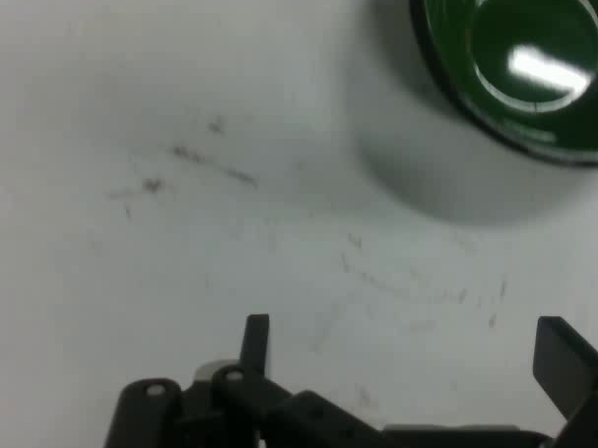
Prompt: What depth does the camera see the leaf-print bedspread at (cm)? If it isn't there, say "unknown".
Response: unknown

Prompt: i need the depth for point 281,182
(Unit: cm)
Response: Approx. 30 centimeters

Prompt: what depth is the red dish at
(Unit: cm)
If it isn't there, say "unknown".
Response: unknown

